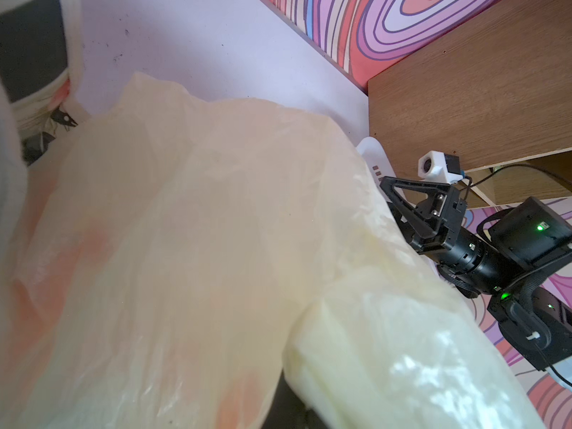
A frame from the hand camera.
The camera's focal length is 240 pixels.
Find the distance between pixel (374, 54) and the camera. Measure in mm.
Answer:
498 millimeters
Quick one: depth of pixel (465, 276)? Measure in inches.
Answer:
11.3 inches
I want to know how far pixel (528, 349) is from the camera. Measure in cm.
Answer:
25.0 centimeters
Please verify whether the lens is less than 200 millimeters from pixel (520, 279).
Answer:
no
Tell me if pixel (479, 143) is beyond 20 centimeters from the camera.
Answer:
yes
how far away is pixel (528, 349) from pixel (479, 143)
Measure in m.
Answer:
0.283 meters
